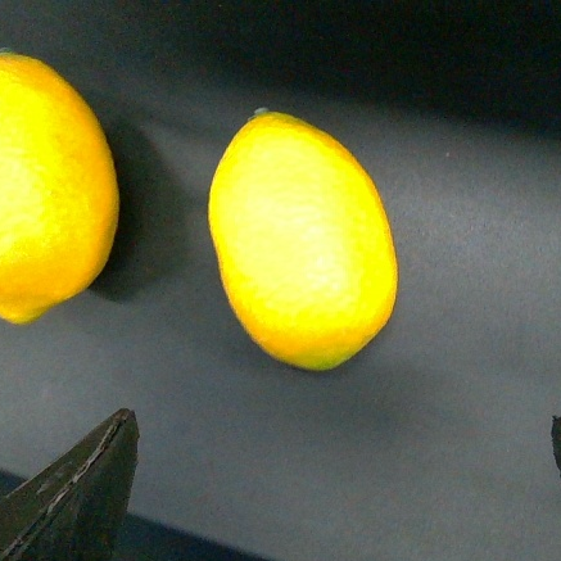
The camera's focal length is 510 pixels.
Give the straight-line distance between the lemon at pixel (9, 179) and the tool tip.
128 mm.

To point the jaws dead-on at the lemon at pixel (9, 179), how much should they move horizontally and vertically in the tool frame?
97 mm left and 28 mm up.

